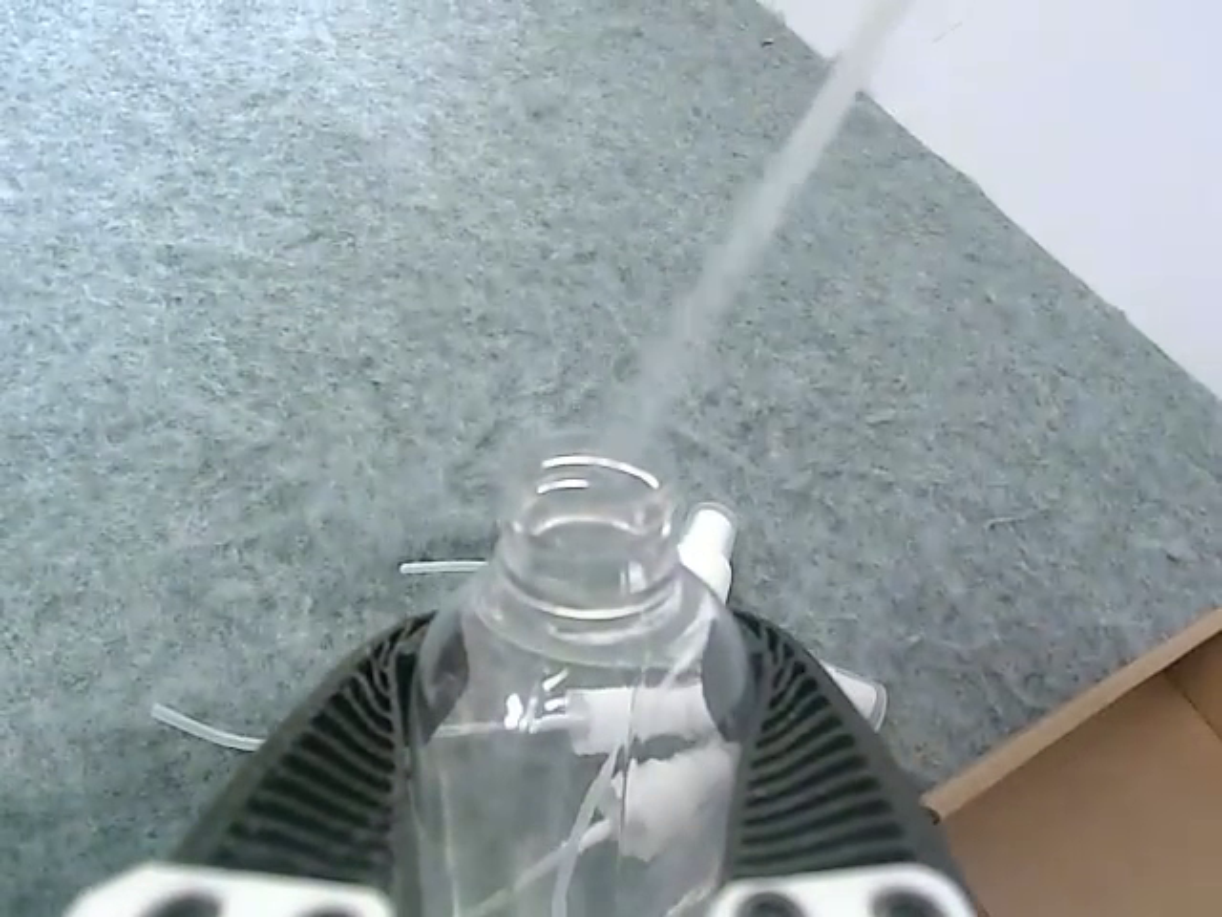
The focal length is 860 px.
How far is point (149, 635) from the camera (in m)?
0.224
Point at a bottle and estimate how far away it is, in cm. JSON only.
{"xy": [579, 816], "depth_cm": 11.1}
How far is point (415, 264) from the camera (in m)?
0.312
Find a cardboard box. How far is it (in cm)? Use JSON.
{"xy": [1089, 816], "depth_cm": 26.3}
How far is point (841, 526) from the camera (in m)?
0.292
